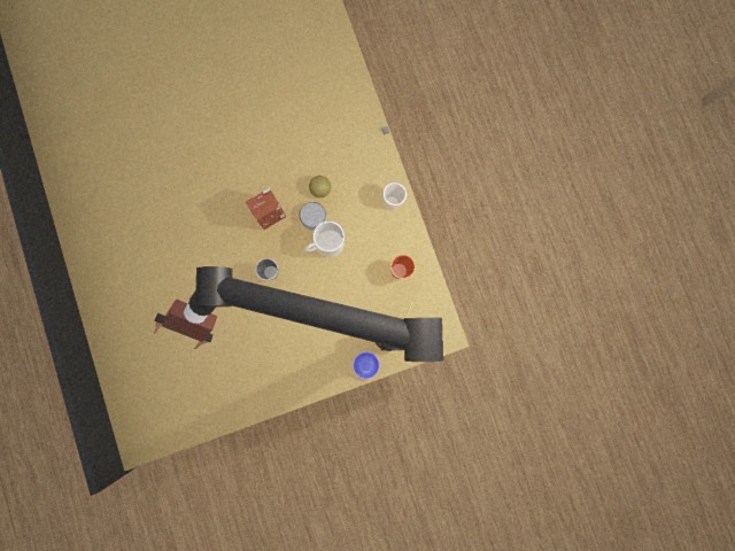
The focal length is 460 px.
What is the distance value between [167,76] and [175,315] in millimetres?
943

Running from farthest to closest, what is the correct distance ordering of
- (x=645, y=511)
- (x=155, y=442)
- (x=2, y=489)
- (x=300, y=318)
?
(x=645, y=511)
(x=2, y=489)
(x=155, y=442)
(x=300, y=318)

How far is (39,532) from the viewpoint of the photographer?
1959 mm

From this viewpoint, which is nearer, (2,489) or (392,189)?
(392,189)

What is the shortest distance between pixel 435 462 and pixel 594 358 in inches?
34.98

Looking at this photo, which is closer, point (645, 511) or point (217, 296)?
point (217, 296)

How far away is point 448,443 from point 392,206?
122.6 cm

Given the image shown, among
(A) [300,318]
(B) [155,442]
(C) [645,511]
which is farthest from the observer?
(C) [645,511]

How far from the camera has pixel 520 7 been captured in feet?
7.773

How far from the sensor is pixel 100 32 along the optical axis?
151.5 cm

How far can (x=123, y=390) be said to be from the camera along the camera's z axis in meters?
1.385

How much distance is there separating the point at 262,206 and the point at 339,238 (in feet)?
0.871

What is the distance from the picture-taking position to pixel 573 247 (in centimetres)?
223.1

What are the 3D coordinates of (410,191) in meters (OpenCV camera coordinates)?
(0.141, -0.276, 1.505)

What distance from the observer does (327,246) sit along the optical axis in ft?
4.807

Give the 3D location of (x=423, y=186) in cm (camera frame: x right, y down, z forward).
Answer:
(26.9, -43.1, 222.8)

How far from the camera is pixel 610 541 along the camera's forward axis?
2.076 meters

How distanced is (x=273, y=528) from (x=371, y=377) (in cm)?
108.1

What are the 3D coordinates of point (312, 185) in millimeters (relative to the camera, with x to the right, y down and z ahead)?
(-169, -280, 1429)

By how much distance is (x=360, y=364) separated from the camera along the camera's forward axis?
1426 millimetres

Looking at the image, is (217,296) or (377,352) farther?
(377,352)

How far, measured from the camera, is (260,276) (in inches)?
54.22

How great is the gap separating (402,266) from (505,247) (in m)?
0.933
